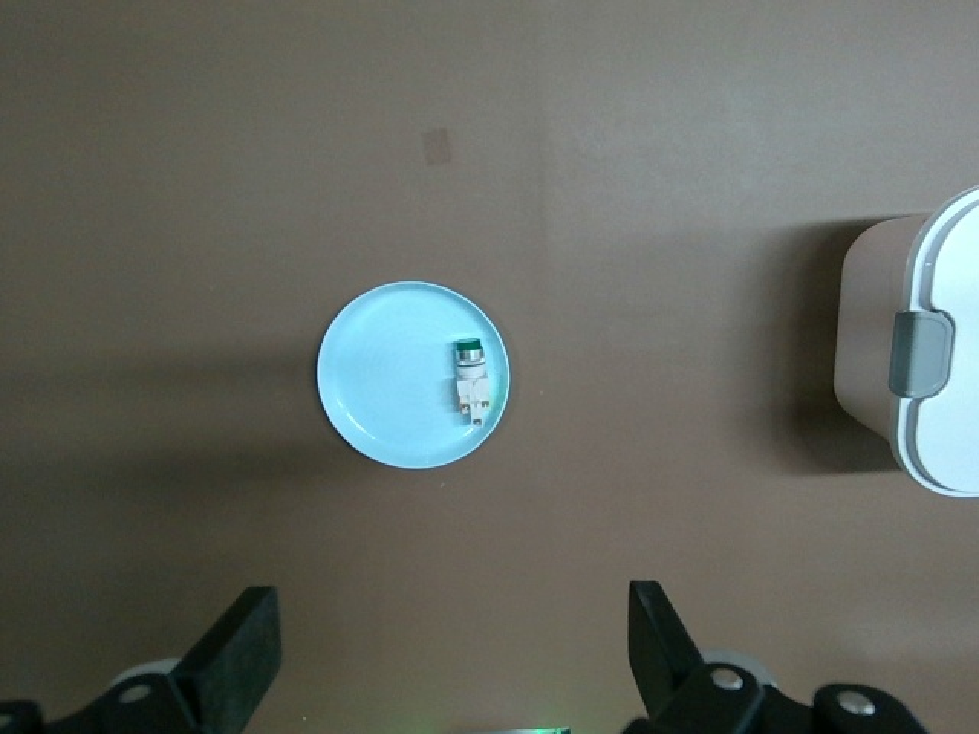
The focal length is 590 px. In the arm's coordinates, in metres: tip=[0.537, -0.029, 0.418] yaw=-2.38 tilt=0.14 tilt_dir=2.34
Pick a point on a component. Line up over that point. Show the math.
Component: at (468, 378)
Spot straight below the gripper: (482, 343)
Offset right in the picture ~ -0.013 m
Offset up in the picture ~ -0.031 m
Picture right, in the arm's axes = (cos(yaw), sin(yaw)) = (cos(-2.38), sin(-2.38)) = (-0.724, -0.690)
Picture up, in the arm's axes = (-sin(yaw), cos(yaw)) = (0.690, -0.724)
Move = offset right * picture right + offset up * picture up = -0.013 * (-0.724, -0.690) + (-0.031) * (0.690, -0.724) = (-0.012, 0.031) m
New position = tip + move = (0.537, -0.029) + (-0.012, 0.031) = (0.525, 0.002) m
Distance to move = sqrt((-0.012)**2 + 0.031**2) = 0.033 m
Lined up before moving (within 0.02 m)? 0.033 >= 0.02, so no
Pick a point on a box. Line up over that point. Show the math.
Box: at (918, 358)
Spot straight below the gripper: (482, 343)
Offset right in the picture ~ 0.325 m
Offset up in the picture ~ 0.004 m
Picture right, in the arm's axes = (cos(yaw), sin(yaw)) = (cos(-2.38), sin(-2.38)) = (-0.724, -0.690)
Picture up, in the arm's axes = (-sin(yaw), cos(yaw)) = (0.690, -0.724)
Move = offset right * picture right + offset up * picture up = 0.325 * (-0.724, -0.690) + 0.004 * (0.690, -0.724) = (-0.233, -0.227) m
New position = tip + move = (0.537, -0.029) + (-0.233, -0.227) = (0.304, -0.256) m
Distance to move = sqrt((-0.233)**2 + (-0.227)**2) = 0.325 m
Lined up before moving (within 0.02 m)? 0.325 >= 0.02, so no
